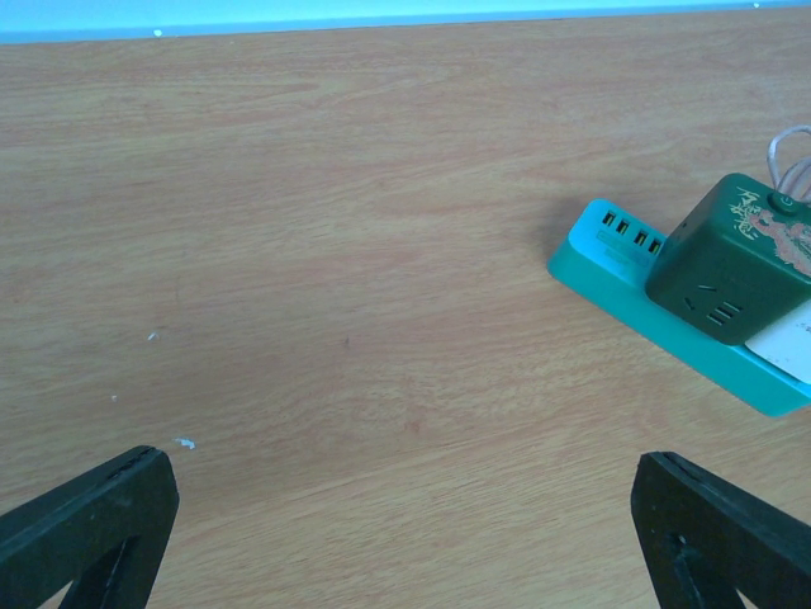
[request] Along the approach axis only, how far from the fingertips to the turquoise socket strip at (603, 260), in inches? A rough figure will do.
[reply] 8 inches
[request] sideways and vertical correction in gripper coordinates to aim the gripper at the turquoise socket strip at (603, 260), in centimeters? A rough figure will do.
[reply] 11 centimeters right, 3 centimeters down
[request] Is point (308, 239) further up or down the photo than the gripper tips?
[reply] up
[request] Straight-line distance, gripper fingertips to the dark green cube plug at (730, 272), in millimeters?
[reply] 210 millimeters
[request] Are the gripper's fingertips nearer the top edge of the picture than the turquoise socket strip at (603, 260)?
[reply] no
